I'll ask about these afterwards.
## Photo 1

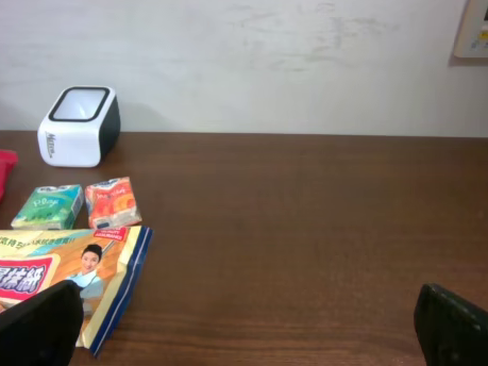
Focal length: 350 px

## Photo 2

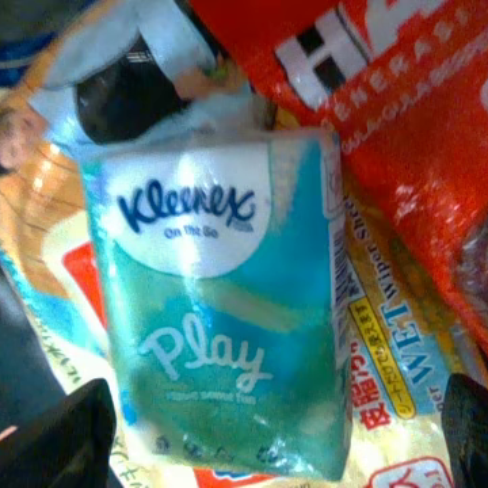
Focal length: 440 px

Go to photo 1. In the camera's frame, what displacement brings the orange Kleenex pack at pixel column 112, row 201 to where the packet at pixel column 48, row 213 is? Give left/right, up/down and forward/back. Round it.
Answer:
left by 6 cm, then down by 1 cm, then back by 2 cm
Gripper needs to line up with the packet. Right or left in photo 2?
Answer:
left
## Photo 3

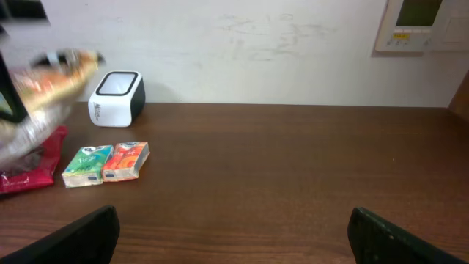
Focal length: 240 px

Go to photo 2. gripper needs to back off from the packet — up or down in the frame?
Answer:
down
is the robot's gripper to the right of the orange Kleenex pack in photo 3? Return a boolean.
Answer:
true
